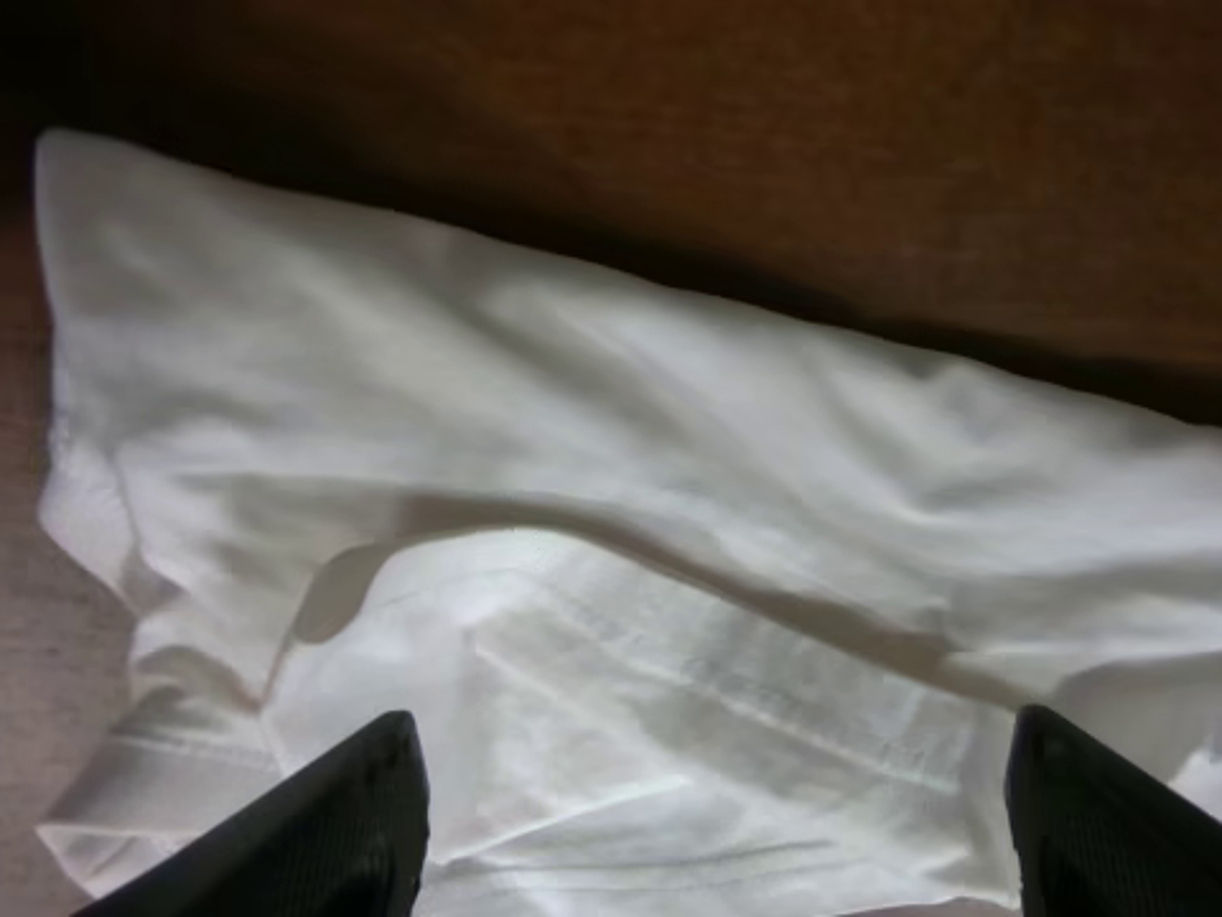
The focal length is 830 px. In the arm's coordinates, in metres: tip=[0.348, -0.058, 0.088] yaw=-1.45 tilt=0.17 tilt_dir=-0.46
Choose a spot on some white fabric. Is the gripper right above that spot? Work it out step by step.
White fabric: pixel (762, 543)
Spot straight below the gripper: (681, 496)
Error right in the picture ~ 0.018 m
Error up in the picture ~ -0.012 m
Picture right, in the arm's axes = (cos(yaw), sin(yaw)) = (cos(-1.45), sin(-1.45)) = (0.121, -0.993)
Picture up, in the arm's axes = (-sin(yaw), cos(yaw)) = (0.993, 0.121)
Move = error right * picture right + error up * picture up = 0.018 * (0.121, -0.993) + (-0.012) * (0.993, 0.121) = (-0.010, -0.019) m
Goal = tip + move = (0.348, -0.058) + (-0.010, -0.019) = (0.338, -0.077) m
Length of the move = sqrt((-0.010)**2 + (-0.019)**2) = 0.021 m
Lined up (within 0.02 m)? 0.021 >= 0.02, so no
